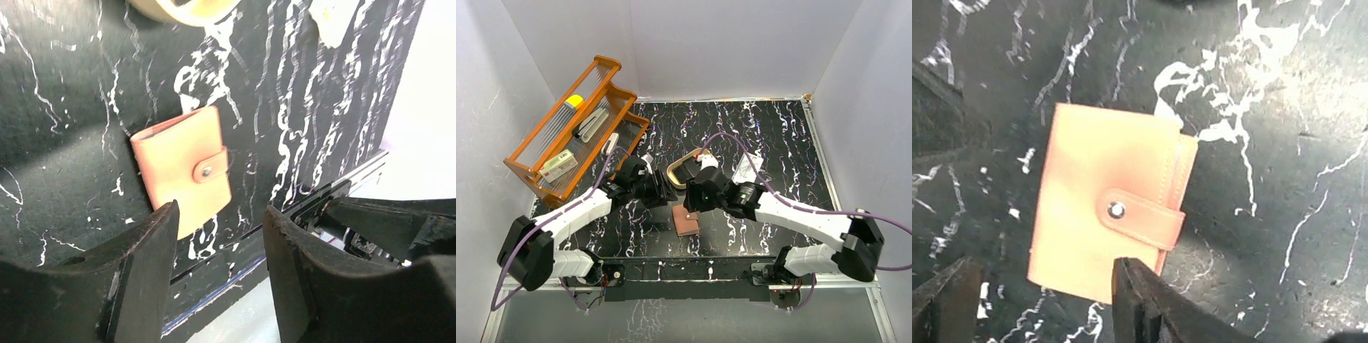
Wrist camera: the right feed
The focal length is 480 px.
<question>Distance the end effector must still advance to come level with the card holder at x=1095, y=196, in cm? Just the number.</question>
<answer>9.1</answer>
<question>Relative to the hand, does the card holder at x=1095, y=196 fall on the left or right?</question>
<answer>right</answer>
